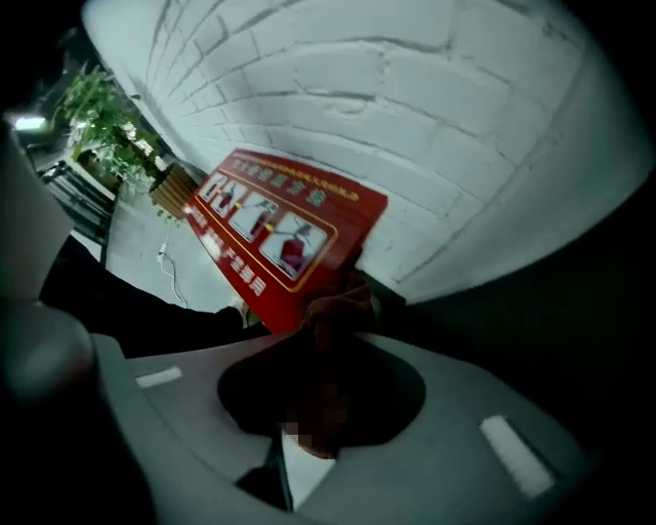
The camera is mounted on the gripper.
point (318,323) camera distance: 0.10m
Distance (point (398,348), point (437,180)): 0.21m
point (437,180) z-depth: 0.17m
distant one of point (254,149), point (223,299): Point (223,299)
